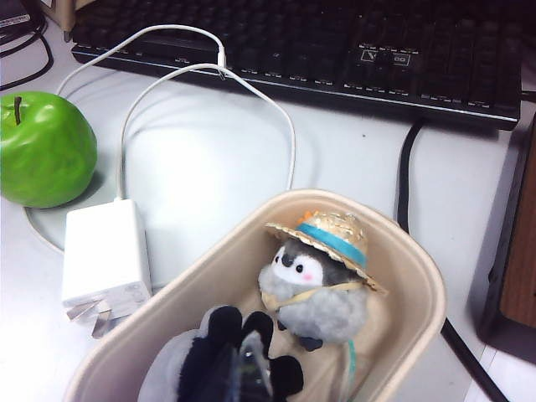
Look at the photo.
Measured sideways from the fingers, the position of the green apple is 0.14 m to the left.
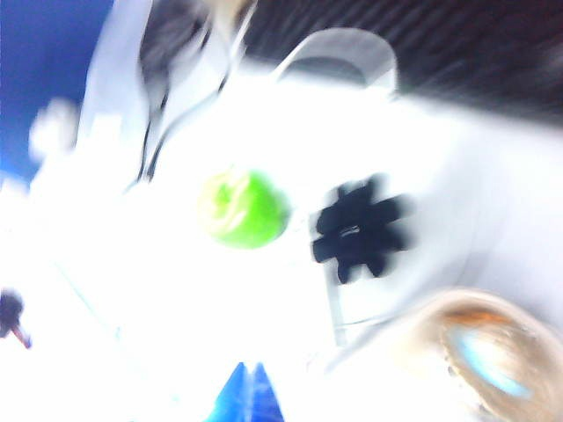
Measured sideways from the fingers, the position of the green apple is 0.03 m to the left.
